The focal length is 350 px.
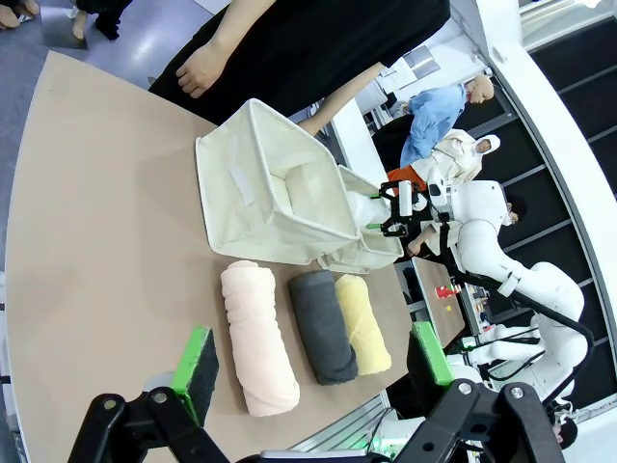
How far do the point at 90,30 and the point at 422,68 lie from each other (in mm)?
3752

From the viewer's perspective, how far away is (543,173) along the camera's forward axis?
3.473 metres

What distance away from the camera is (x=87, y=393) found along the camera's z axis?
0.892ft

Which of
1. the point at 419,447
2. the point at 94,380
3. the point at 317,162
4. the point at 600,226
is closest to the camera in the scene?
the point at 419,447

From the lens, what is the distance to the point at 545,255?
11.305ft

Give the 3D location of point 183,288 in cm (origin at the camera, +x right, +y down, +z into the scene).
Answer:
(-16.2, 6.8, 43.8)

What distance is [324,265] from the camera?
78.5 cm

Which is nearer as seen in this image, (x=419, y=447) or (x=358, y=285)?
(x=419, y=447)

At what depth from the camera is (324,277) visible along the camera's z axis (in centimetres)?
62.1

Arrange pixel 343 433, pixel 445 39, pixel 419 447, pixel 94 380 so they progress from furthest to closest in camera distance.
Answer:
pixel 445 39 > pixel 343 433 > pixel 94 380 > pixel 419 447

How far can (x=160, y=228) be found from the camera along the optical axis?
44.5 centimetres

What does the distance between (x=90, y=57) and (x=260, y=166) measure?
1660 mm

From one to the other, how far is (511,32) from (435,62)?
1.092 m

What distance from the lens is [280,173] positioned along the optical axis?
747 millimetres

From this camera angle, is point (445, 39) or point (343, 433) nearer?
point (343, 433)

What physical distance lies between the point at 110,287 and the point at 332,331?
36.9cm

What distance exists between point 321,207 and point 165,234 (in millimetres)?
367

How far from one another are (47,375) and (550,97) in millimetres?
4781

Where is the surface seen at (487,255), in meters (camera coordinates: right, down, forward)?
(0.392, 0.039, 0.693)

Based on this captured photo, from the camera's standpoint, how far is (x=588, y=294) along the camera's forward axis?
10.057ft

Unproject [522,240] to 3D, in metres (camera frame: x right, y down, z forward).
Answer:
(2.546, 0.040, 3.615)

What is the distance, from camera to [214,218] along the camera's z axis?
0.527 m

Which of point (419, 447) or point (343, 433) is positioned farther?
point (343, 433)
